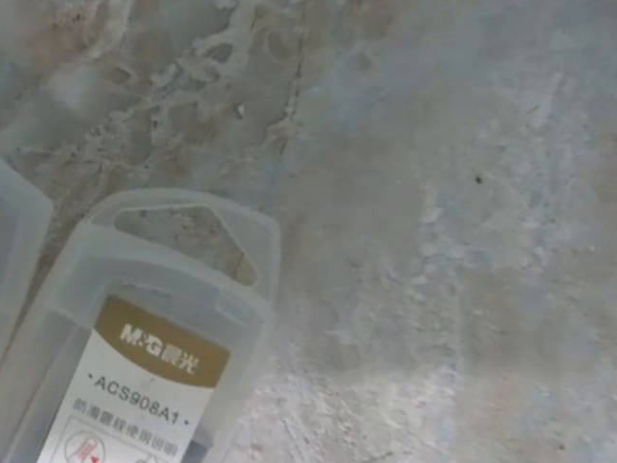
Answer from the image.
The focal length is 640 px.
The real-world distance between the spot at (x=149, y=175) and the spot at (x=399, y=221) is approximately 50 mm.
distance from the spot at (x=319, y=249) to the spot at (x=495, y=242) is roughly 33 mm
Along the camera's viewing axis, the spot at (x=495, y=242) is 146 mm out.
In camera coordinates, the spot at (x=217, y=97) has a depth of 133 mm.
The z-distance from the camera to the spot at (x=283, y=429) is 138 mm.
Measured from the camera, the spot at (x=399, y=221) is 142 mm away.
